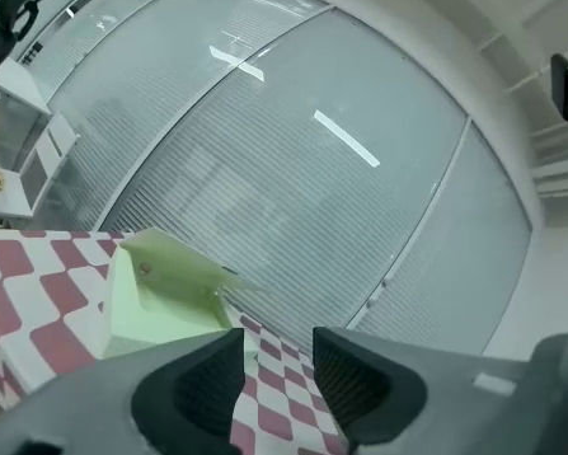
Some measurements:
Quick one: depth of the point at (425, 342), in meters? 0.731
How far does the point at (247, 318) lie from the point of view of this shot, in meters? 0.642
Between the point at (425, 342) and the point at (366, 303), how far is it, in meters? 0.442
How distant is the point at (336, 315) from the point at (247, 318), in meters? 0.355
